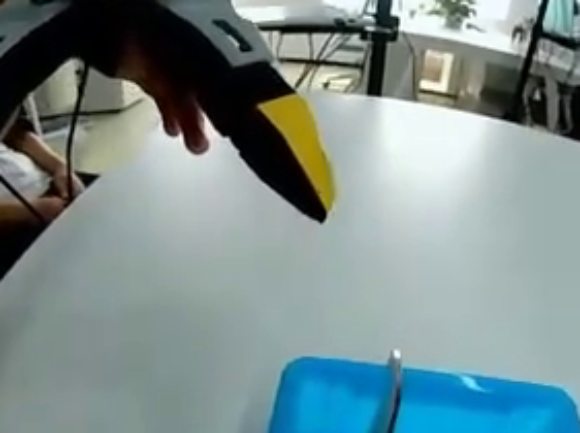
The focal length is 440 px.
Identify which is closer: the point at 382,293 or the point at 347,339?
the point at 347,339

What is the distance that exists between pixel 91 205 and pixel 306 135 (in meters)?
0.298

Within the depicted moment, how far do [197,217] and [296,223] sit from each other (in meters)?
0.082

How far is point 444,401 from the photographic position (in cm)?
15.5

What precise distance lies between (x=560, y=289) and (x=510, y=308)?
0.059 meters

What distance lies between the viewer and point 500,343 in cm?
23.7

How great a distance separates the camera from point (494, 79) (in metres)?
2.438

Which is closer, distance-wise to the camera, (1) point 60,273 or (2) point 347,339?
(2) point 347,339

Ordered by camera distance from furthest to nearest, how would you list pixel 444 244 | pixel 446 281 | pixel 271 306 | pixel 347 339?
pixel 444 244 > pixel 446 281 > pixel 271 306 > pixel 347 339

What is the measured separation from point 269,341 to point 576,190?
0.430m

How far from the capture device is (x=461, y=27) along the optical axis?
2.647 metres

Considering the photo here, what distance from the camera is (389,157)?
472mm

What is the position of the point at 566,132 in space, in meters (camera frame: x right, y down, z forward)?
(1.399, -0.531, 1.950)

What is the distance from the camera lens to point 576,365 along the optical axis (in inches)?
8.59

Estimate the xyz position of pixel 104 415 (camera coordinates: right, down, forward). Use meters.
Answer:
(-0.100, 0.095, 0.194)

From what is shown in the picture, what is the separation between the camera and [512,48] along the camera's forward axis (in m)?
1.996

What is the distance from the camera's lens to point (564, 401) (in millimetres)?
140

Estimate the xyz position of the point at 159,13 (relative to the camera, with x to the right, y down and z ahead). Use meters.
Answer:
(-0.058, -0.091, 0.171)

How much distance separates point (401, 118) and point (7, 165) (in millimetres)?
766

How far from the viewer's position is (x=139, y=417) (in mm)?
193

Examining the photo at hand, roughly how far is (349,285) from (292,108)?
0.153 meters

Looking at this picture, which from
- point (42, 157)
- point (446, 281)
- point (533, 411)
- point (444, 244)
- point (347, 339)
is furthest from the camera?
point (42, 157)

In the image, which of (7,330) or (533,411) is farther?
(7,330)
